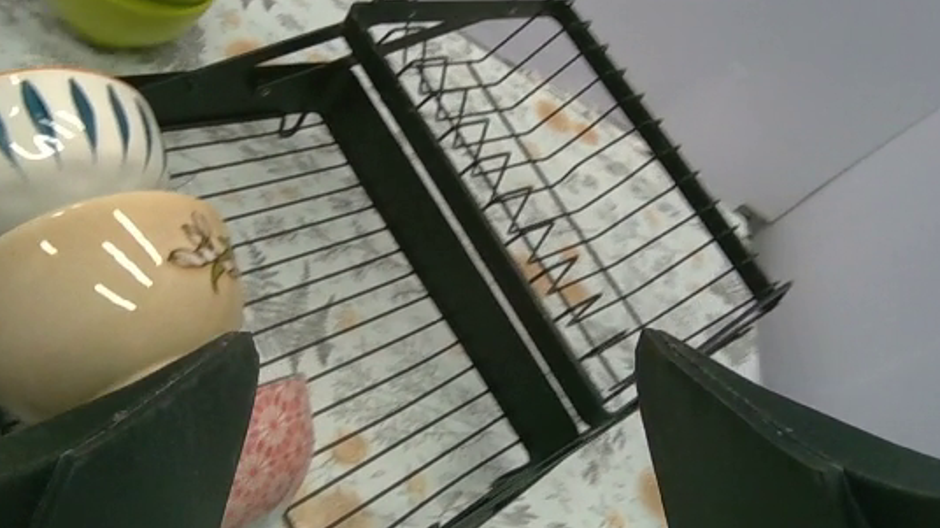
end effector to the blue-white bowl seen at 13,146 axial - 4.6 inches
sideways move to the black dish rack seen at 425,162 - 0.5 inches left
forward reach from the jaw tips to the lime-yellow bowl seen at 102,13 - 11.1 inches
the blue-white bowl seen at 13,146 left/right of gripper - left
